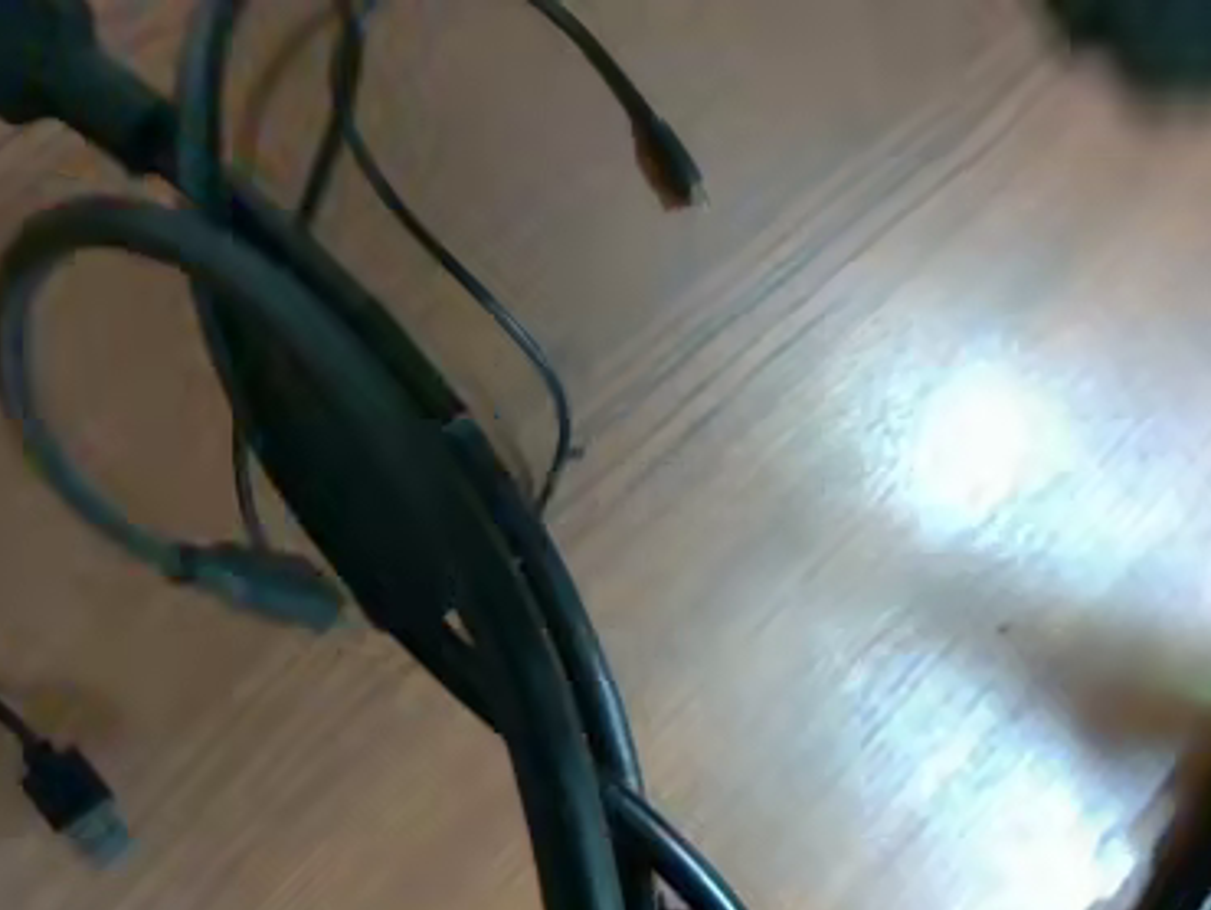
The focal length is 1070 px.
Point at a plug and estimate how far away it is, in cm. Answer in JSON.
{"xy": [67, 787], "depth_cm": 26.5}
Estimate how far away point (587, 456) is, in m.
0.33
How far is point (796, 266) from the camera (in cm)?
35.7
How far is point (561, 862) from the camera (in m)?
0.08
